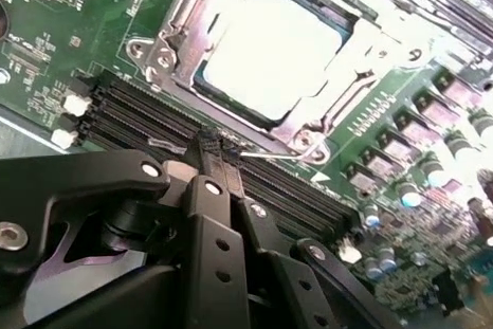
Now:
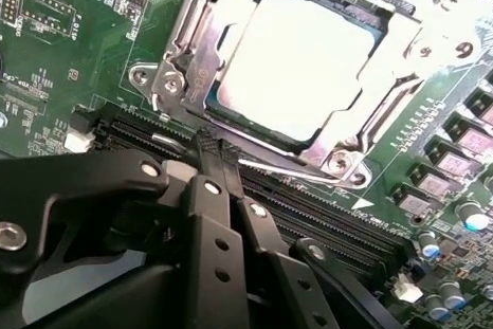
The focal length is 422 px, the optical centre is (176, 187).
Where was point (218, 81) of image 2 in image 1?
[205, 61]
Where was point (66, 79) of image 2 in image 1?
[68, 45]
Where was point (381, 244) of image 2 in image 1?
[332, 213]
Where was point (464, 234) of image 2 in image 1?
[401, 209]
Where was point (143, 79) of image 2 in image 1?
[138, 52]
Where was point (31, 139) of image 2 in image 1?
[30, 96]
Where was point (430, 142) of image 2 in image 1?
[380, 129]
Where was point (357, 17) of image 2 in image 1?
[329, 17]
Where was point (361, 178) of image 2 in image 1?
[321, 155]
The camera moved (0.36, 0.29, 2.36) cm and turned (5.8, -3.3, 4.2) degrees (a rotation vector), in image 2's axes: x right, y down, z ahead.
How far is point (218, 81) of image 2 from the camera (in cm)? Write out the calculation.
Match in image 1: (205, 61)
Lens distortion: small
With the camera's turn undone = (205, 61) rotated by (-5.8, 3.3, -4.2) degrees = (221, 103)
Disparity in y = 103 - 81 = 22 px
Pixels from centre = 103 - 187 = -84 px
Depth = (focal length * move down - pixels from centre * move ahead) / disparity = (422 * 0.29 - (-84) * 2.36) / 22 = (122.38 - (-198.24)) / 22 = 320.62 / 22 = 14.6 cm
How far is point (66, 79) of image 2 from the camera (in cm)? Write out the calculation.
Match in image 1: (68, 45)
Lens distortion: small
With the camera's turn undone = (68, 45) rotated by (-5.8, 3.3, -4.2) degrees = (88, 100)
Disparity in x = 88 - 66 = 22 px
Pixels from centre = 88 - 176 = -88 px
Depth = (focal length * move right - pixels from centre * move ahead) / disparity = (422 * 0.36 - (-88) * 2.36) / 22 = (151.92 - (-207.68)) / 22 = 359.6 / 22 = 16.3 cm
